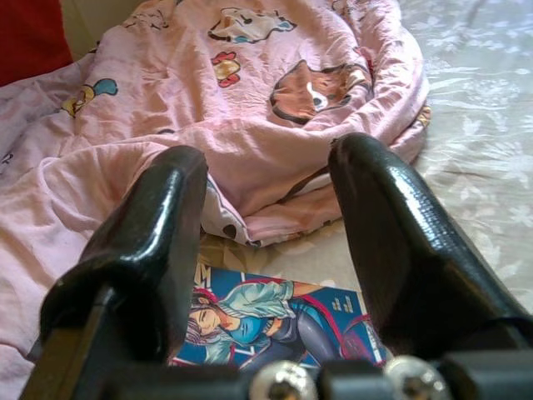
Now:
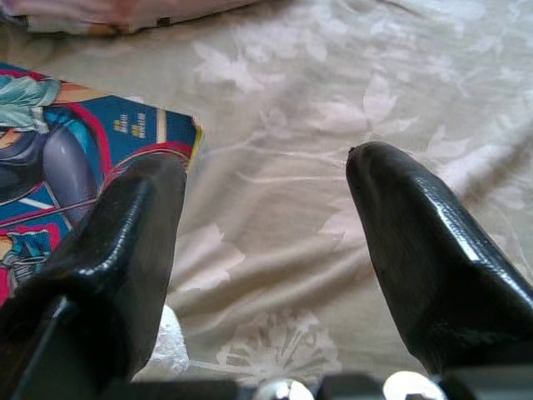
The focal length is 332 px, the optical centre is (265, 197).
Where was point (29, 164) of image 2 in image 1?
[294, 340]
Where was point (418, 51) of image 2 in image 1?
[501, 206]
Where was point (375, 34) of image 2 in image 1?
[465, 200]
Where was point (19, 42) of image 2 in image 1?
[250, 253]
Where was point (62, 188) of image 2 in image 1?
[319, 355]
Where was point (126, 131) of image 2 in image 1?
[340, 309]
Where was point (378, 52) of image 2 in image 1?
[472, 213]
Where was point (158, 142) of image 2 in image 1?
[363, 314]
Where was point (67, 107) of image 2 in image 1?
[301, 298]
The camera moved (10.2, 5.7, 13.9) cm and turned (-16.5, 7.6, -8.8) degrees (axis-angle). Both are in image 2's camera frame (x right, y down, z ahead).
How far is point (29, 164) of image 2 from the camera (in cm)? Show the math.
In image 1: (294, 340)
Lens distortion: small
With the camera's turn undone = (294, 340) rotated by (16.5, -7.6, 8.8) degrees = (236, 236)
Disparity in x = 236 - 29 = 207 px
Pixels from centre = 236 - 265 = -29 px
Depth = (focal length · move right - pixels from centre · move ahead) / disparity = (332 · 10.2 - (-29) · 13.9) / 207 = (3386.4 - (-403.1)) / 207 = 3789.5 / 207 = 18.3 cm
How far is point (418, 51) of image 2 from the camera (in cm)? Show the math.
In image 1: (501, 206)
Lens distortion: small
With the camera's turn undone = (501, 206) rotated by (16.5, -7.6, 8.8) degrees = (447, 143)
Disparity in y = 143 - 51 = 92 px
Pixels from centre = 143 - 197 = -54 px
Depth = (focal length · move down - pixels from centre · move ahead) / disparity = (332 · 5.7 - (-54) · 13.9) / 92 = (1892.4 - (-750.6)) / 92 = 2643 / 92 = 28.7 cm
